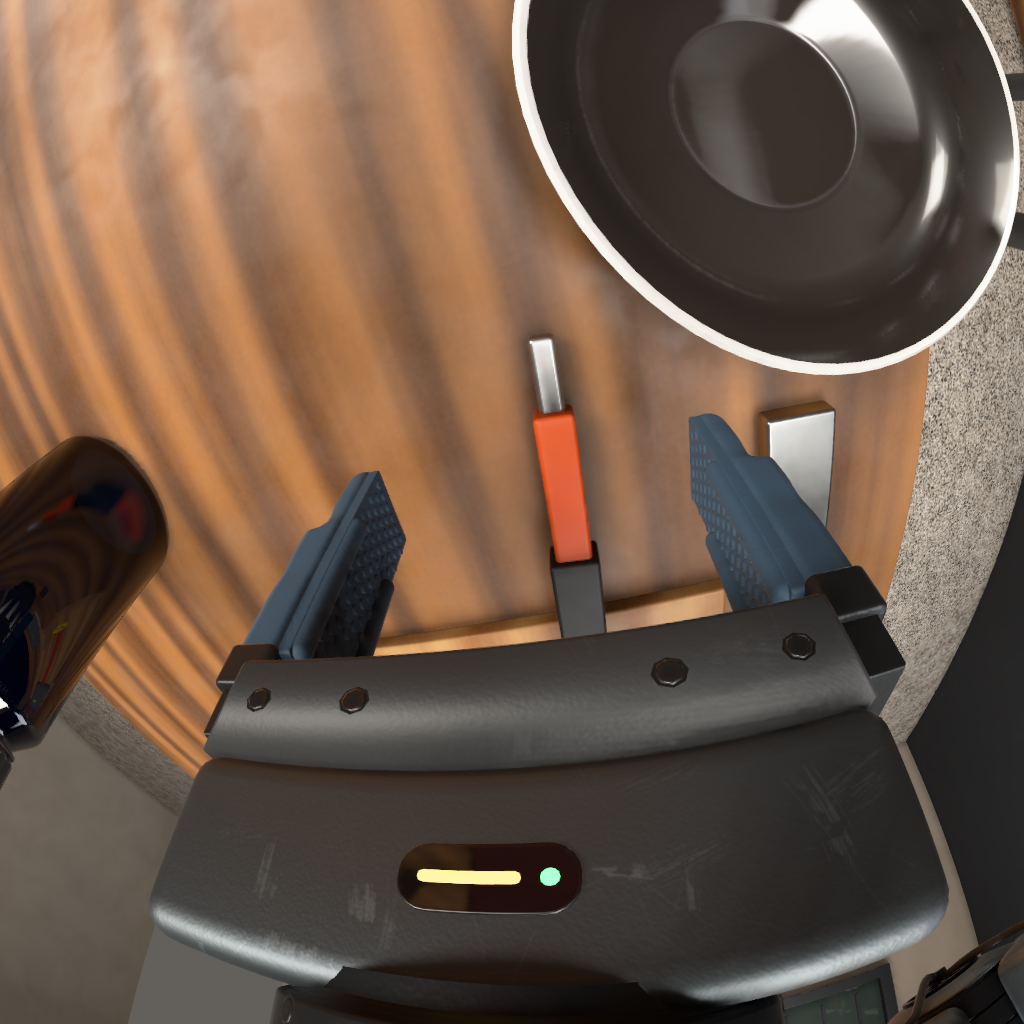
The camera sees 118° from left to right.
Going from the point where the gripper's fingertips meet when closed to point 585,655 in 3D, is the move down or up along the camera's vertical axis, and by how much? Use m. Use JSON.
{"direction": "down", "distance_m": 0.028}

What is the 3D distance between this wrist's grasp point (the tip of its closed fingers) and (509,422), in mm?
57

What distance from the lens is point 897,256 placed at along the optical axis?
5.18 inches

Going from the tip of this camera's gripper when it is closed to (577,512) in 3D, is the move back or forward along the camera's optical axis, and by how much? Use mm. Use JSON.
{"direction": "forward", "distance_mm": 49}

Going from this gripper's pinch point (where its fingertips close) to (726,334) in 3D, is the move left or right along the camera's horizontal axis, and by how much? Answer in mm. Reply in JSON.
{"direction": "right", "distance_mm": 55}

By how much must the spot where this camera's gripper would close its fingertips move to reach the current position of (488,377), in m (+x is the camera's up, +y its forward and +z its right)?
(0.044, 0.039, -0.017)

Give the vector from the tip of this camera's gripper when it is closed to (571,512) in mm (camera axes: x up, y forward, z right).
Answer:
(-10, 49, 16)

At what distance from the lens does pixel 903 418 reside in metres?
0.188

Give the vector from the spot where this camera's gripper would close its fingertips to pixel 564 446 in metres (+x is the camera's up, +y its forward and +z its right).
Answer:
(0.016, 0.036, 0.012)

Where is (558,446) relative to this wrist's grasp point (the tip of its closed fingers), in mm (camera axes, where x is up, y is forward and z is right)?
(16, 36, 10)

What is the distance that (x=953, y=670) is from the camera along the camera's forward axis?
1.753 meters

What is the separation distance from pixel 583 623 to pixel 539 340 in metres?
0.127

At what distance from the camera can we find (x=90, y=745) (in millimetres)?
2877

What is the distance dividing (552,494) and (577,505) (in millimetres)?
11

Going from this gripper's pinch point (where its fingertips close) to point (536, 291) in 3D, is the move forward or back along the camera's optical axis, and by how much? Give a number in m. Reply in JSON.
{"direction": "forward", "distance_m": 0.019}

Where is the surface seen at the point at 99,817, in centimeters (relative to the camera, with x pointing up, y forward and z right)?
(-262.7, 266.0, -354.7)

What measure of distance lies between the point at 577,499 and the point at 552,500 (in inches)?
0.40

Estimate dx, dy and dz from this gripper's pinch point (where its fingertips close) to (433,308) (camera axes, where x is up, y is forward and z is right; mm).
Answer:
(68, 24, -38)

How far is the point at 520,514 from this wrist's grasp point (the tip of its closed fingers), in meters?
0.075

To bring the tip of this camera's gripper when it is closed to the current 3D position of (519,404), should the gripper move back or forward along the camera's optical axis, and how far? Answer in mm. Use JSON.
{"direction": "forward", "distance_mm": 45}
